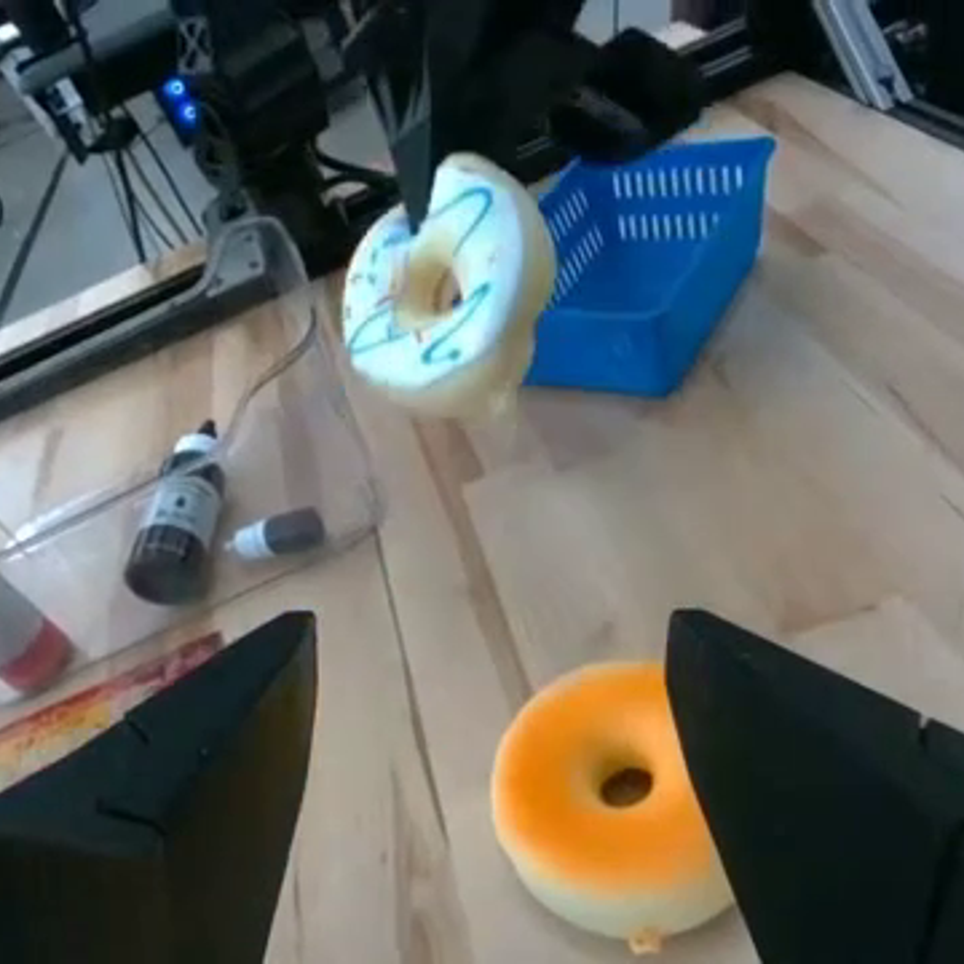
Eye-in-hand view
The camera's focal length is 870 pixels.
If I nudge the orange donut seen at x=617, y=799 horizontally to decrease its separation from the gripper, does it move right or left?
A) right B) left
B) left
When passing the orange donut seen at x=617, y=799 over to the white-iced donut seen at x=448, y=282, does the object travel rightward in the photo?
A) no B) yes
A) no
